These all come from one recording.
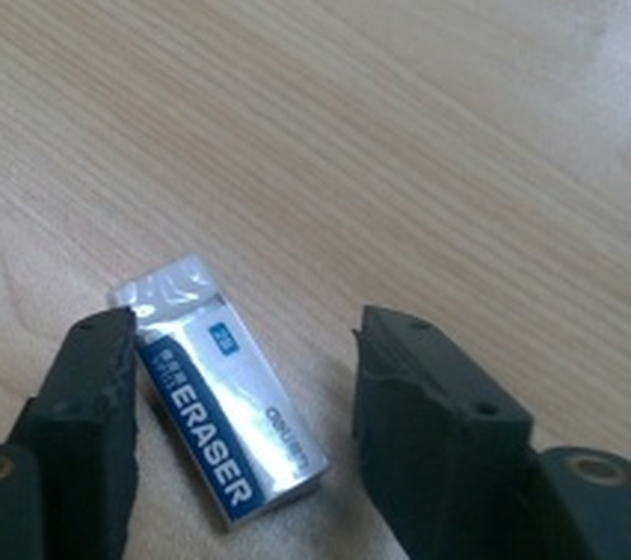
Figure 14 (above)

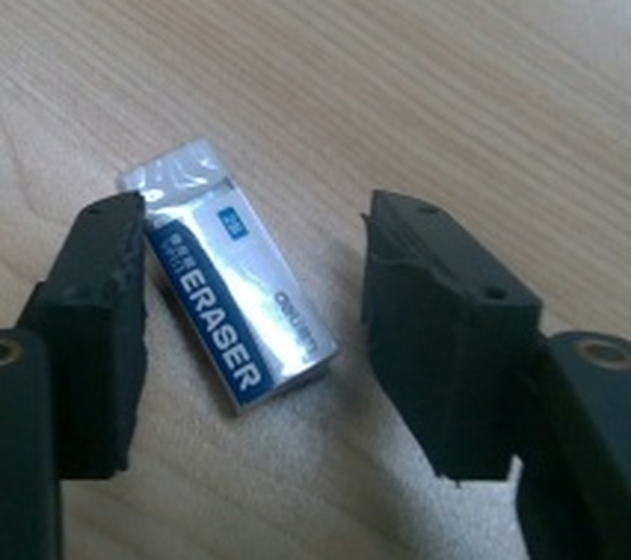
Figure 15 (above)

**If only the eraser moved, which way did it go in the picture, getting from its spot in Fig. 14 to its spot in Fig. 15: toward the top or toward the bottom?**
toward the top

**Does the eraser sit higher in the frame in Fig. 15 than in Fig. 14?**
yes

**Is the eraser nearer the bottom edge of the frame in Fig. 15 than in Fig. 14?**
no

